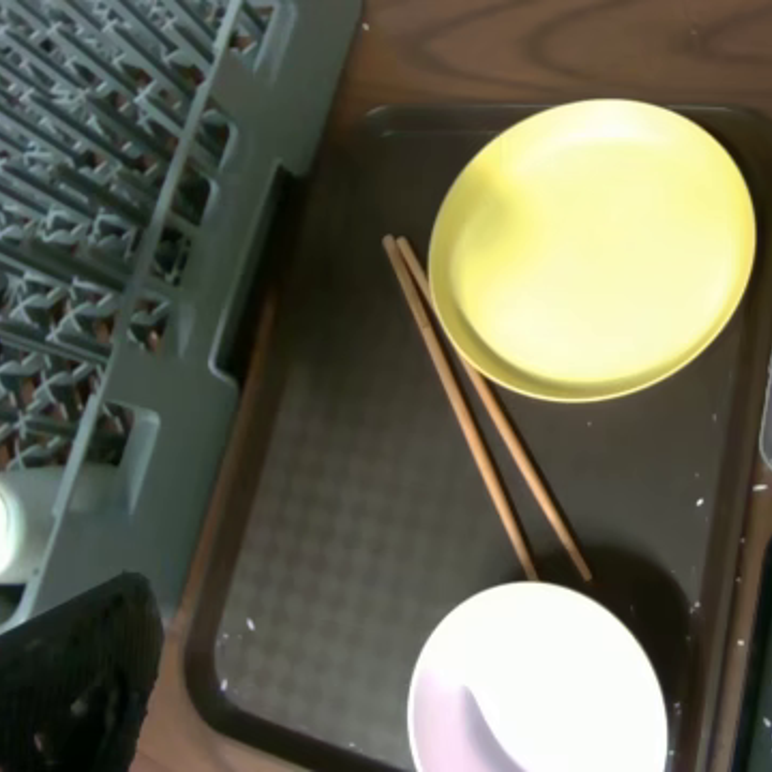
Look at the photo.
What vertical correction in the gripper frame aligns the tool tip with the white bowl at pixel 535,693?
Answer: 21cm down
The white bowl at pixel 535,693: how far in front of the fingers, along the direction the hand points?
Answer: about 18cm
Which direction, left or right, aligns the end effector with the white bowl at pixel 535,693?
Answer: right
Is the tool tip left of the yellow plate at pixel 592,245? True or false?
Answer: true
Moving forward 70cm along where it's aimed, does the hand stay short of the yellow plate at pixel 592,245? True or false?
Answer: false
